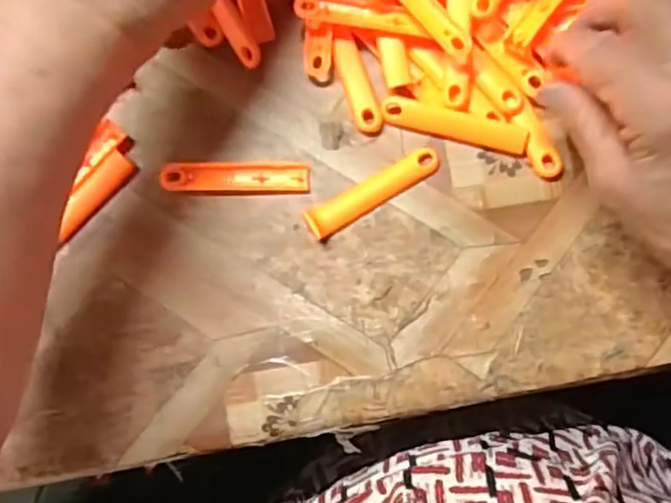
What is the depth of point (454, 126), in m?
0.334
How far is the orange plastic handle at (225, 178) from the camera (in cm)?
33.7
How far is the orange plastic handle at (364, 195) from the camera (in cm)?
33.4
